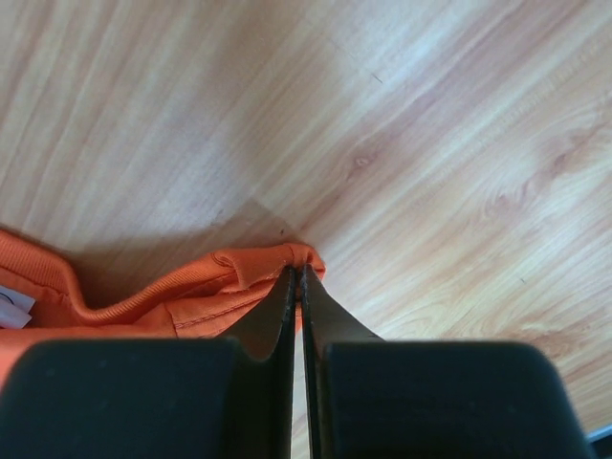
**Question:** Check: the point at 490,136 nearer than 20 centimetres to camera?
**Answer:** yes

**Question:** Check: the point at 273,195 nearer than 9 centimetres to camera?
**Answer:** no

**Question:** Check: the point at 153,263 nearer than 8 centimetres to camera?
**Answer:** no

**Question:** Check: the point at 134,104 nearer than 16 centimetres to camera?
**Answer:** yes

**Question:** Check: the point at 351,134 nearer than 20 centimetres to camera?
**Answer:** yes

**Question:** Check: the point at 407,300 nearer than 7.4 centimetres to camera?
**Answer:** no

